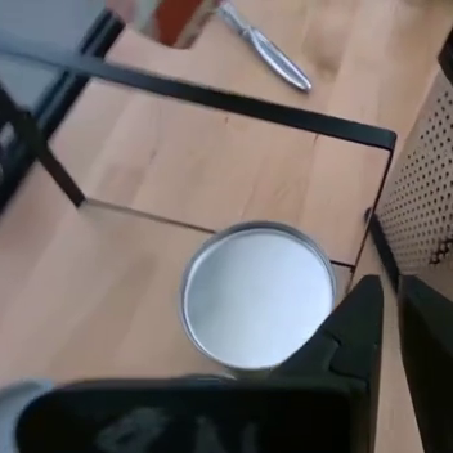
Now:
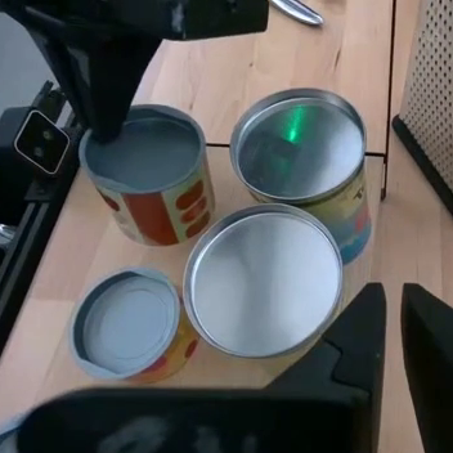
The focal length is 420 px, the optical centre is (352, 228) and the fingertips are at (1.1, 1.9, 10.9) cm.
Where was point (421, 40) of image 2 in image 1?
[411, 157]
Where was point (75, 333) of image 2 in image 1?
out of view
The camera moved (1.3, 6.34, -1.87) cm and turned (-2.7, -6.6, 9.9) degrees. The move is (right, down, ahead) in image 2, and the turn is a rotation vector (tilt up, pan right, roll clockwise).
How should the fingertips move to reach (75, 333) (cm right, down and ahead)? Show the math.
Match in image 1: out of view, so can't triangulate
Estimated depth ≈ 23.4 cm
Right of the camera ≈ -15.7 cm
Down from the camera ≈ 6.0 cm
Offset = (right, down, depth) - fingertips = (-15.7, 6.0, 23.4) - (1.1, 1.9, 10.9) = (-16.8, 4.1, 12.5) cm
Between the fingers? no
